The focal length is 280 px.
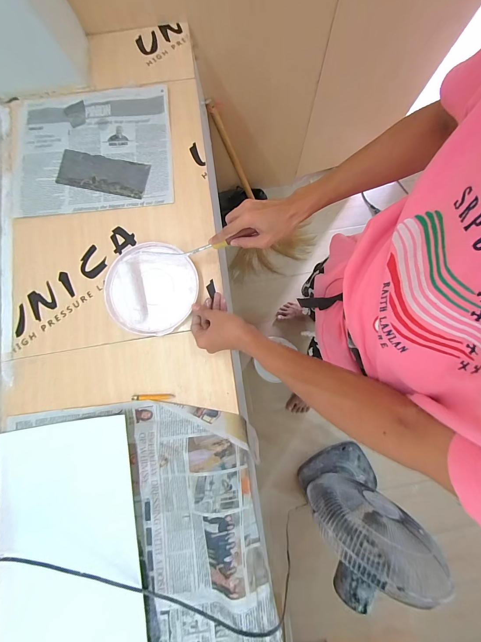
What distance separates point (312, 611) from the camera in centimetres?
135.9

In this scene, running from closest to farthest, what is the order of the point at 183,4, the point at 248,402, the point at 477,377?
the point at 477,377
the point at 183,4
the point at 248,402

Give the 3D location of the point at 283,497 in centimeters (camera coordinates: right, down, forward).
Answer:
(18.8, 71.5, 130.2)

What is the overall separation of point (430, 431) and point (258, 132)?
105.7 cm

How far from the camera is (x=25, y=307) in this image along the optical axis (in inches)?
22.68

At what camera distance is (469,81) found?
0.238 metres

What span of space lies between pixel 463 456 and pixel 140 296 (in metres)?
0.499

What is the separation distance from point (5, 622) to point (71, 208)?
668mm

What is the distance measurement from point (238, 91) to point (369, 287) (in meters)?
0.821

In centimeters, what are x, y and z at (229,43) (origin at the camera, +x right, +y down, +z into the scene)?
(-3.0, -72.8, 63.8)

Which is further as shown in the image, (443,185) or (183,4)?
(183,4)

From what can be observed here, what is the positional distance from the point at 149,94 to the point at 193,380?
0.598 meters

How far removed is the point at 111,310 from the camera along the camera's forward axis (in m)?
0.546

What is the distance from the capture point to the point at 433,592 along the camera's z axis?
2.466ft

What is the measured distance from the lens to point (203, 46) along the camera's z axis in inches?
24.52

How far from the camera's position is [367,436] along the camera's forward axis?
324 mm

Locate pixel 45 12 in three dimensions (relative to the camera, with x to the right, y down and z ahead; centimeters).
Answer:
(-40.3, -64.0, 52.3)

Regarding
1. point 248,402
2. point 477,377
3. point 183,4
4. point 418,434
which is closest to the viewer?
point 477,377

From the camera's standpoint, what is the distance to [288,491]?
130.7cm

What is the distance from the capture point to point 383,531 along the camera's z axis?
2.805ft

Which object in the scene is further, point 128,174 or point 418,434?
point 128,174

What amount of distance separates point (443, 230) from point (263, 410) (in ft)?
3.901
